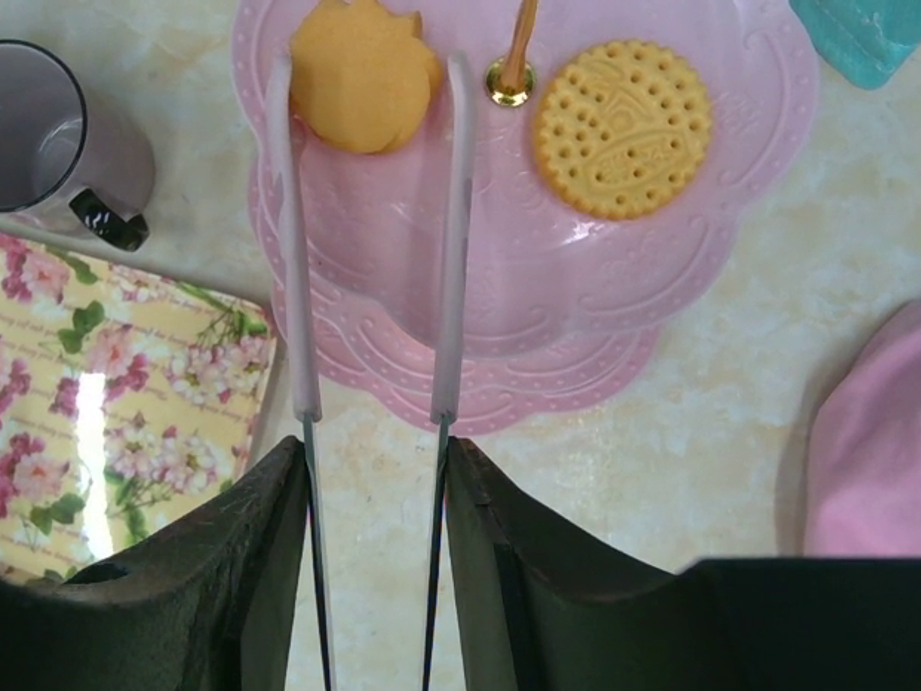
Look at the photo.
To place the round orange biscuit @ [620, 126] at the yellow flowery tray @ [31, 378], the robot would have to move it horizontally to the left in the image.
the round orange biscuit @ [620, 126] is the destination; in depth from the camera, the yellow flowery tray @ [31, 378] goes closer
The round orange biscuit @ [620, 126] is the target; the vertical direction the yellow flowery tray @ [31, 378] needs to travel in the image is up.
